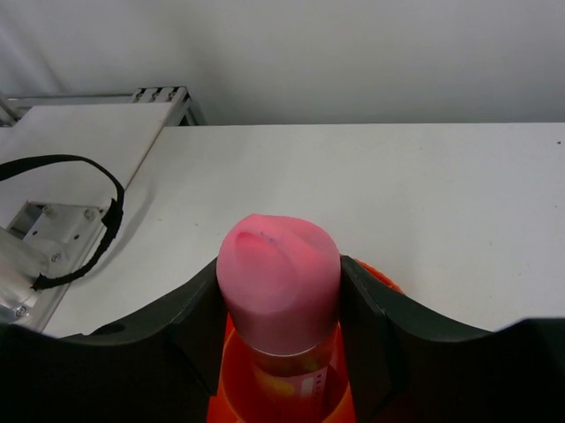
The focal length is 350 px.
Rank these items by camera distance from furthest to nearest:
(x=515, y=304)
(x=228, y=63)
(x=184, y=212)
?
1. (x=228, y=63)
2. (x=184, y=212)
3. (x=515, y=304)

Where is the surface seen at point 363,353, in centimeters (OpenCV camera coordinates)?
(2.1, 4.0, 9.9)

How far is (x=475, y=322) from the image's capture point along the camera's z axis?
26.7 cm

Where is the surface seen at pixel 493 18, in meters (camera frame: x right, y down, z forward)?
(0.236, -0.227, 0.395)

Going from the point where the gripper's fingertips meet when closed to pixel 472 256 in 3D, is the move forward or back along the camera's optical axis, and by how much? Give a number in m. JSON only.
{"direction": "forward", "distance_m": 0.150}

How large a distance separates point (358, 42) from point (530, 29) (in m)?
0.194

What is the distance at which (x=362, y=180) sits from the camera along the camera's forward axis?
371 mm

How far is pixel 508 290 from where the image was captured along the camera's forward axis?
0.277 metres

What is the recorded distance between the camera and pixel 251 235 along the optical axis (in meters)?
0.112

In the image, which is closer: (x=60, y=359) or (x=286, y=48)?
(x=60, y=359)

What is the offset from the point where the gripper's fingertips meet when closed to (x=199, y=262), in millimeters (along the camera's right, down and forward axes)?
(-86, 25, 196)

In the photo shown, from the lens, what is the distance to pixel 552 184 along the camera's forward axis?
32.7cm

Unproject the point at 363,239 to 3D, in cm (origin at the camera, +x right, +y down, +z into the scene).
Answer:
(7.0, 2.2, 32.8)

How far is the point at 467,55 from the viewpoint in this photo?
430 millimetres

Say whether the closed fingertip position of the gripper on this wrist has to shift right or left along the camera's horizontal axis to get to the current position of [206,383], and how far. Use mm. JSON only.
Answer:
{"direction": "left", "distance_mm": 22}

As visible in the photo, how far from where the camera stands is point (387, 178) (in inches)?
14.38

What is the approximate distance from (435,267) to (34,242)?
16.31 inches

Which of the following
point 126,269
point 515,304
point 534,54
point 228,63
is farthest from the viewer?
point 228,63

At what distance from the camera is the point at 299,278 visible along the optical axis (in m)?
0.108

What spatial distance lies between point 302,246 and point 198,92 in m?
0.516

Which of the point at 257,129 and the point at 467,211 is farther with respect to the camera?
the point at 257,129

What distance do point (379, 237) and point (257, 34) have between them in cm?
32.4

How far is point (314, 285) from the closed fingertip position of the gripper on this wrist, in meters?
0.040

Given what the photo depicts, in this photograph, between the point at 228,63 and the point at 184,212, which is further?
the point at 228,63

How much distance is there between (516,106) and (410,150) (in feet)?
0.687

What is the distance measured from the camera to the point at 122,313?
326mm

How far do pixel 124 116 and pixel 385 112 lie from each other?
0.389 meters
